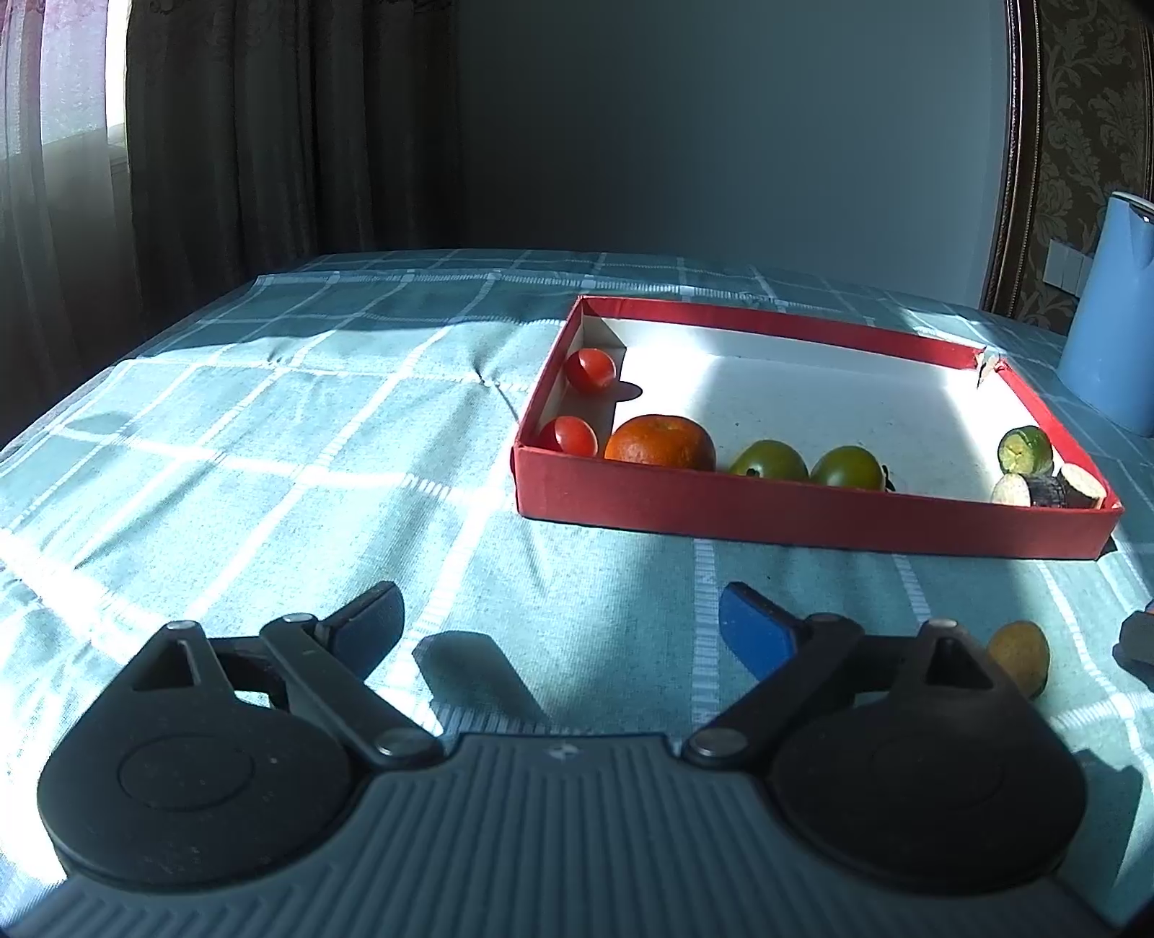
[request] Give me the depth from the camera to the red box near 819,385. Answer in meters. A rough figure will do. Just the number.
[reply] 0.32
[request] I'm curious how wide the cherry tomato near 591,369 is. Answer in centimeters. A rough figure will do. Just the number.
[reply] 3
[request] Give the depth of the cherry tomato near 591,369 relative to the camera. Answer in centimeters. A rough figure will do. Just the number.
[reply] 29
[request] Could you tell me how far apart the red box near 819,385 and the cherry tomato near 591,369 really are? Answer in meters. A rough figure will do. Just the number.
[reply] 0.15
